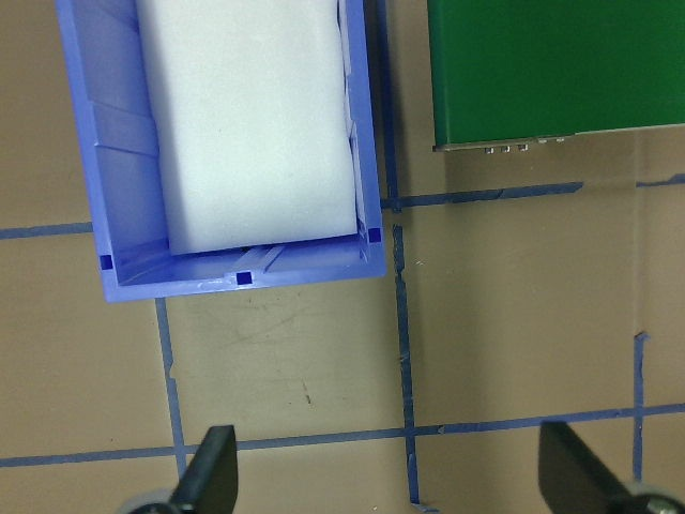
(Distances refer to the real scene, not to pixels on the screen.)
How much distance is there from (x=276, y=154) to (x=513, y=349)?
30.1 cm

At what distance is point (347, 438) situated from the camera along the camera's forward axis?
514 millimetres

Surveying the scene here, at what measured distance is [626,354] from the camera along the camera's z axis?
499 millimetres

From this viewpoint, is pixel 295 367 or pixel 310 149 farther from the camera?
pixel 295 367

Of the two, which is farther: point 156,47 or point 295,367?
point 295,367

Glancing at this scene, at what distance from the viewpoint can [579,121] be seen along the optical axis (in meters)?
0.40

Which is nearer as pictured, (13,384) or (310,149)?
(310,149)

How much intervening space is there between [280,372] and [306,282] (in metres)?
0.19

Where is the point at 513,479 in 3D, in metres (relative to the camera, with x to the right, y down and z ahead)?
(0.175, 0.233, 0.520)

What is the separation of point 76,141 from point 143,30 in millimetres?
127

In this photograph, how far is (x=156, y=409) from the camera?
51.0 cm

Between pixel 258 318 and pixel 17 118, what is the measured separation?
0.30 meters

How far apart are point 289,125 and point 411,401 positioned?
0.973ft

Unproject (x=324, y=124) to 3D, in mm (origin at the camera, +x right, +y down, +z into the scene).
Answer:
(-20, -118, 439)

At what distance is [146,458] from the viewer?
1.699 feet

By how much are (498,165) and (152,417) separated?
1.408 feet

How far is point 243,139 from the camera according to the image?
44.0 cm

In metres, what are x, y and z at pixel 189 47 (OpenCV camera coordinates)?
(-0.136, -0.182, 0.430)

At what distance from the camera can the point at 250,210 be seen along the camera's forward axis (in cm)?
44.8

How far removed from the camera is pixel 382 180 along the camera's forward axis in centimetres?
47.5

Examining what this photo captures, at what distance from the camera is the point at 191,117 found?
437 millimetres
